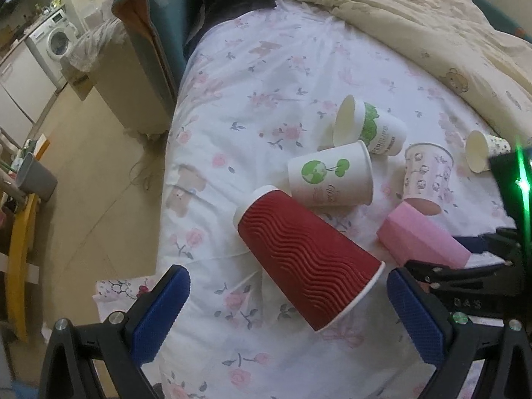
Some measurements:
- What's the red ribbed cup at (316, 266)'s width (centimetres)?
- 6.5 cm.
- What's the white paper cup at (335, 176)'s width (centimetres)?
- 5.7 cm.
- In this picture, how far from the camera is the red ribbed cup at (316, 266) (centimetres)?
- 16.6 cm.
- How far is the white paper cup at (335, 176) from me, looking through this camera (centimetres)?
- 21.7 cm.
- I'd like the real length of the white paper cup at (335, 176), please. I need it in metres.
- 0.080 m.
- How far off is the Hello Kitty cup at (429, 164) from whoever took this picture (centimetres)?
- 22.8 cm.
